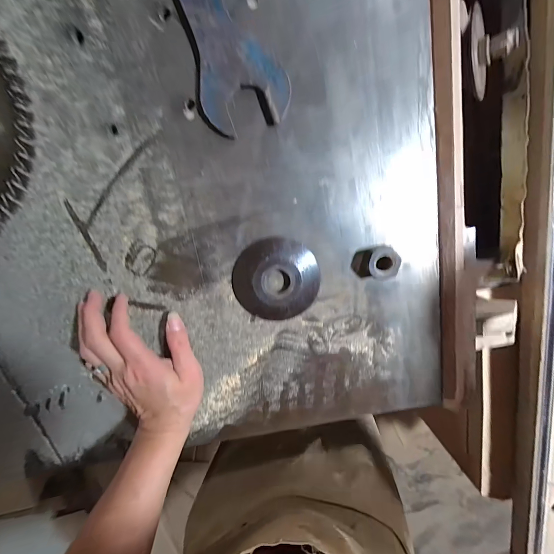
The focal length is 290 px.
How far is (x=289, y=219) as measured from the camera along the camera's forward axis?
328 mm

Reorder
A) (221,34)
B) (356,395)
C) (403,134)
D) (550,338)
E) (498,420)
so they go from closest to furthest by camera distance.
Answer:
1. (221,34)
2. (403,134)
3. (356,395)
4. (550,338)
5. (498,420)

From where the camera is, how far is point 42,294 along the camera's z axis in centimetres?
33.7

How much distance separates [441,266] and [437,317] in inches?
2.63

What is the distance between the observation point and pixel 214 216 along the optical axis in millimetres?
326

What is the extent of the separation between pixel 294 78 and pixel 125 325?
1.031 ft

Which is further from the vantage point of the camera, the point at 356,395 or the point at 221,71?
the point at 356,395

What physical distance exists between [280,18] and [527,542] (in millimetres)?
1096

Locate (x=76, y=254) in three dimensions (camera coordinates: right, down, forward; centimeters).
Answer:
(-23.1, -2.6, 33.2)

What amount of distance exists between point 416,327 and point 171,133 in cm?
37.0

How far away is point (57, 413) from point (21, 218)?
0.829ft

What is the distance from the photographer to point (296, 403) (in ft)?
1.268

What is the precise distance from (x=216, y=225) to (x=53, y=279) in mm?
200

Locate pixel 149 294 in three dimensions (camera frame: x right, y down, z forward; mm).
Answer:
(-151, 21, 340)

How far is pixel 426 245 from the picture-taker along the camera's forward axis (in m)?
0.348

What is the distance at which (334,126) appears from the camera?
12.27 inches

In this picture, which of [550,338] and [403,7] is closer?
[403,7]

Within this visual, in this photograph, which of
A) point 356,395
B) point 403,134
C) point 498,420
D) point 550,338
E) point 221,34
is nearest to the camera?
point 221,34

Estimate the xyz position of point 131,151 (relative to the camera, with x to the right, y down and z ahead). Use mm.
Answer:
(-157, -135, 311)

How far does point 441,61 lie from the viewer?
300 millimetres

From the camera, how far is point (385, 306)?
1.177 feet

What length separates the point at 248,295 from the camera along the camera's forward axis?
13.55 inches
